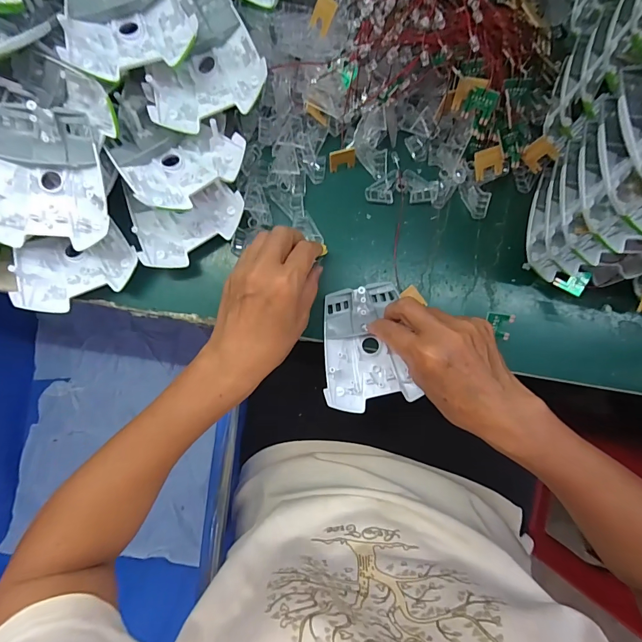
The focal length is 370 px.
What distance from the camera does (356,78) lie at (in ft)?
1.07

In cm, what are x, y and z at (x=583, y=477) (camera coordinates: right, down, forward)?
(18.9, 11.3, 27.0)

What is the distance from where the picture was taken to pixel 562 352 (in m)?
0.36

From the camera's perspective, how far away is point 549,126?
0.35 metres

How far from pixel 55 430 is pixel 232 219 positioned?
2.168ft

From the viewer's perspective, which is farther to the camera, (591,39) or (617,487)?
(591,39)

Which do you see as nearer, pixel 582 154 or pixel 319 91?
pixel 582 154

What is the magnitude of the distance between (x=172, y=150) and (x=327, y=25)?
170 millimetres

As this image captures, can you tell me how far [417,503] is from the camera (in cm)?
38.7

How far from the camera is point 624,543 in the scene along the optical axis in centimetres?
27.6

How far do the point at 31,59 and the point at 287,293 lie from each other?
11.87 inches

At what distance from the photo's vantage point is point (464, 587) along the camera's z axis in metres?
0.27

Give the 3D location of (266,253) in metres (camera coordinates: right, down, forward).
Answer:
(-0.042, -0.052, 0.289)

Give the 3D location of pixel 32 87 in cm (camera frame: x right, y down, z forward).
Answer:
(-25.1, -20.4, 32.6)

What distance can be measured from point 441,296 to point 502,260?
0.239 feet

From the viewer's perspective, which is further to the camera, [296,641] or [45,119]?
[45,119]

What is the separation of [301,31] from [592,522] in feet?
1.53

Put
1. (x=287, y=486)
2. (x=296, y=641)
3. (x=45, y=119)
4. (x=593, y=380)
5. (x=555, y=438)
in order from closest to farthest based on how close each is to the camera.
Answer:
1. (x=296, y=641)
2. (x=555, y=438)
3. (x=45, y=119)
4. (x=593, y=380)
5. (x=287, y=486)

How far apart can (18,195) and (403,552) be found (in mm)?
449

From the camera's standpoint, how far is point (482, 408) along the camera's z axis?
0.904 ft

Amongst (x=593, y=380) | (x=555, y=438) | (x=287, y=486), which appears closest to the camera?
(x=555, y=438)

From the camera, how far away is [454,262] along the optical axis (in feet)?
1.21

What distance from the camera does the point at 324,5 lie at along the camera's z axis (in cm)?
31.0
